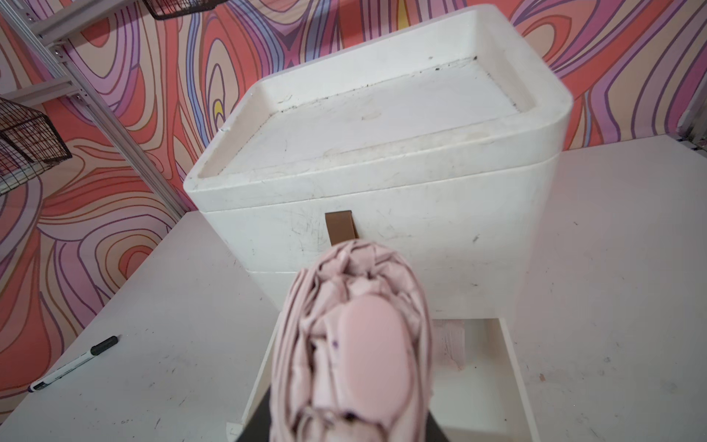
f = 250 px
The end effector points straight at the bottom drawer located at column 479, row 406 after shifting 5.5 inches to the right and 7.1 inches down.
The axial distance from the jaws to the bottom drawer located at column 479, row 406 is 3.3 inches.
